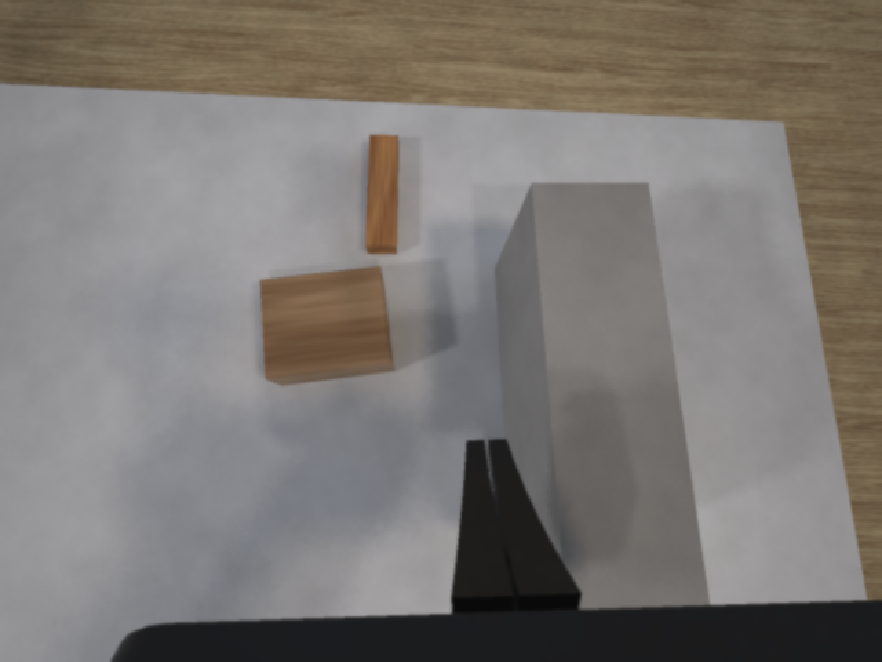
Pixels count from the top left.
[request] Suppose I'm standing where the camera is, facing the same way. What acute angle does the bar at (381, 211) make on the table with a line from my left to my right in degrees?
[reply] 90
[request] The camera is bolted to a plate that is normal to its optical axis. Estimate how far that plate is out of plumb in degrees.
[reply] 76
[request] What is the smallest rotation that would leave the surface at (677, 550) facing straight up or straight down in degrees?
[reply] 0
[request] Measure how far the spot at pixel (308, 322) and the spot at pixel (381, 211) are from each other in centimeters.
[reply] 8.3
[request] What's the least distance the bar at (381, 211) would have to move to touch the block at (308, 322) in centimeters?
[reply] 1.9
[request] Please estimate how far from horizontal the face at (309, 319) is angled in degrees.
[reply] 0
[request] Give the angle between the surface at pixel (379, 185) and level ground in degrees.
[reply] 0
